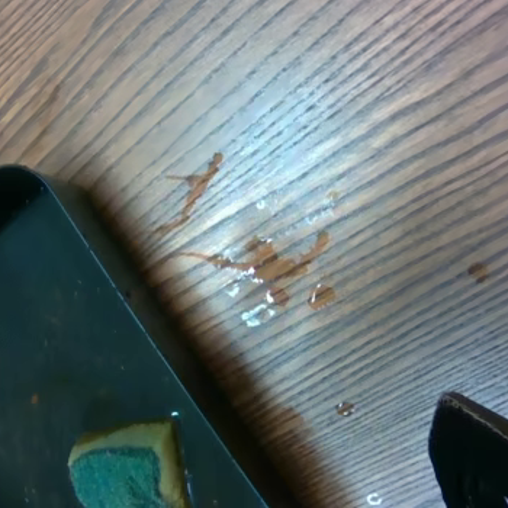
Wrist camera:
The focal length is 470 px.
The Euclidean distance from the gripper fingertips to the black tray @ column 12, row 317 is 0.198 metres.
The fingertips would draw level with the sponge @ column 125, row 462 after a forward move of 0.089 metres.
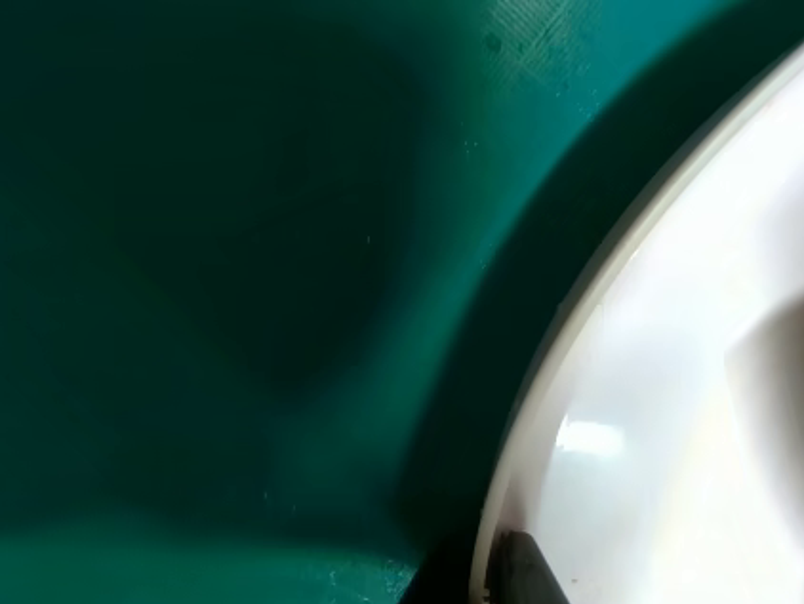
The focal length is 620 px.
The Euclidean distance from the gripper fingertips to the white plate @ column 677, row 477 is 0.034 metres.
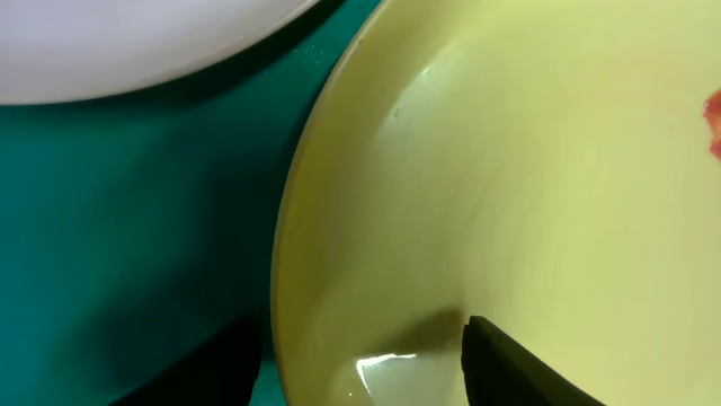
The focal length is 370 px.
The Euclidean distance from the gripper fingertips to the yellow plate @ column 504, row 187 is 0.053 metres.
